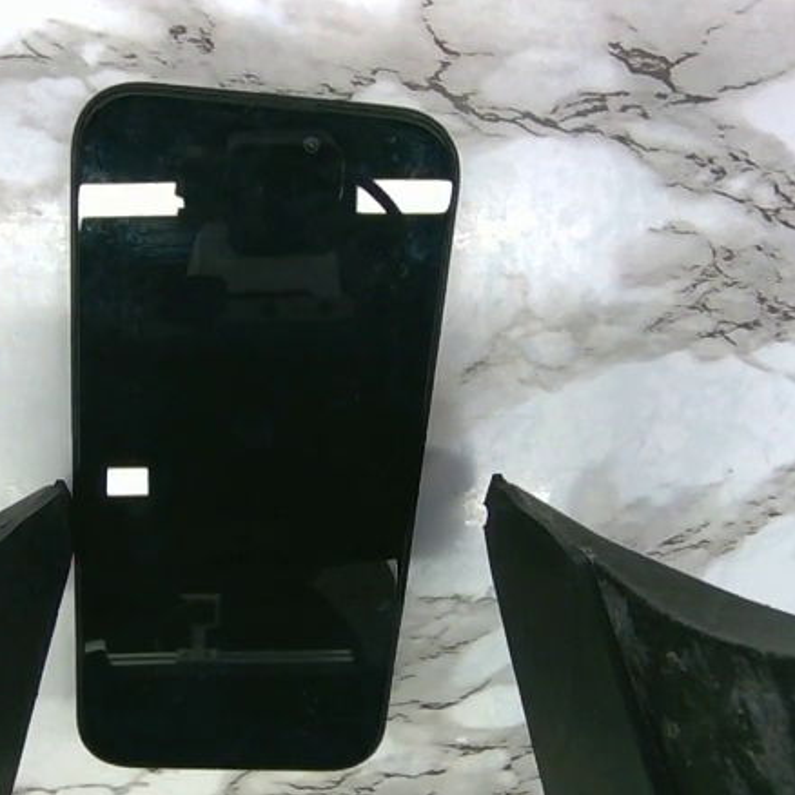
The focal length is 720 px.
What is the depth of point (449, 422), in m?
0.156
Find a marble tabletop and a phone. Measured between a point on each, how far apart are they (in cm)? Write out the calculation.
Marble tabletop: pixel (667, 242), depth ≈ 15.0 cm
Phone: pixel (264, 425), depth ≈ 14.3 cm
Offset across the image ≈ 9.3 cm
Depth offset = 15.0 - 14.3 = 0.7 cm
Distance = √(offset across the image² + depth offset²) = √(9.3² + 0.7²) = 9.3 cm
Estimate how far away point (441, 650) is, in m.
0.171
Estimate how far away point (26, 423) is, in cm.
14.8
